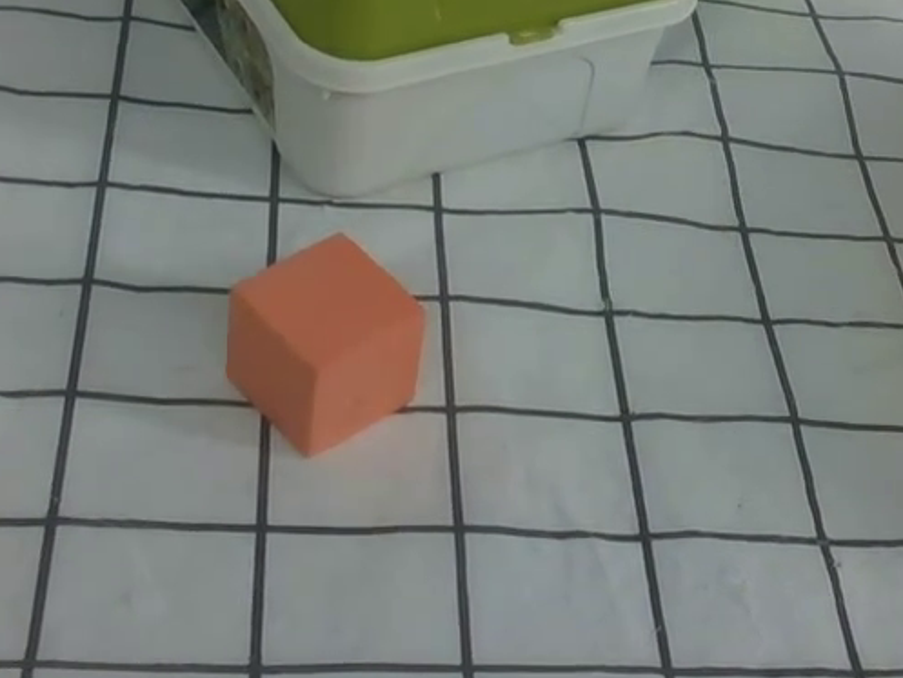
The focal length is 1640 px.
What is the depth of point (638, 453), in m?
0.441
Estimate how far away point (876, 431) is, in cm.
46.5
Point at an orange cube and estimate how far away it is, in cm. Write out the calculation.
Position in the image: (324, 339)
Opposite edges: (238, 390), (413, 296)
Size in pixels = √((413 - 238)² + (390 - 296)²) = 199 px
Real size ≈ 5.2 cm
Distance from the camera = focal length × real size / size in pixels = 1640 × 5.2 / 199 = 42.9 cm
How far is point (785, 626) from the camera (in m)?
0.410
